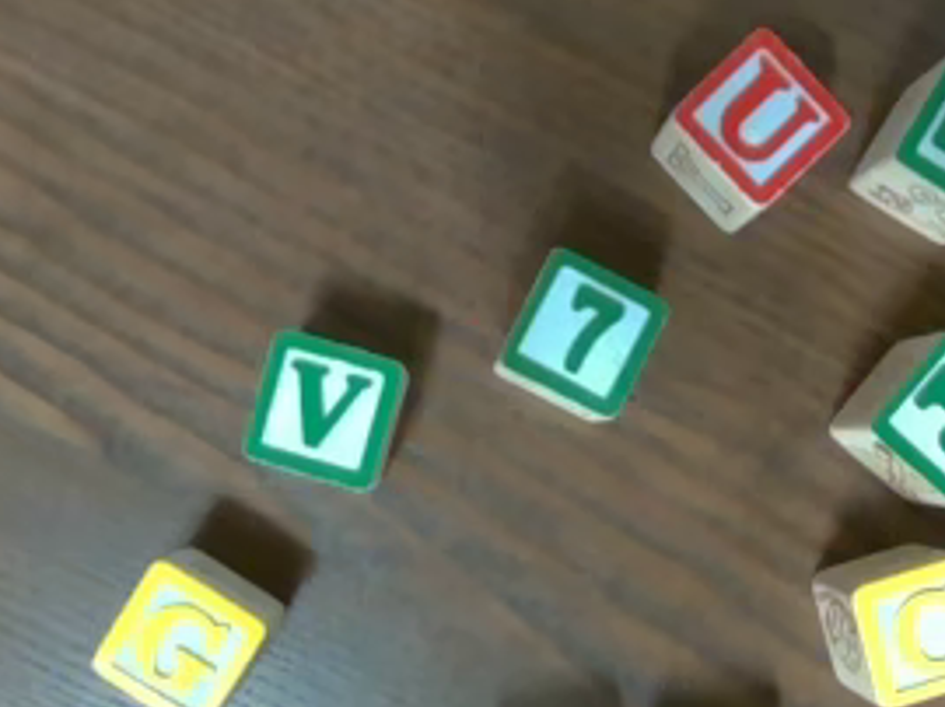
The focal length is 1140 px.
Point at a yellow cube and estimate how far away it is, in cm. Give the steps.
Pixel: (194, 624)
Opposite edges: (131, 601), (243, 673)
Apparent span = √((243 − 131)² + (673 − 601)²) = 133 px
True span ≈ 3.0 cm
Distance from the camera = focal length × true span ÷ apparent span = 1140 × 3.0 ÷ 133 = 25.7 cm
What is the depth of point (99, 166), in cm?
28.1
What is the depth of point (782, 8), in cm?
28.4
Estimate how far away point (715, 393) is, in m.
0.288
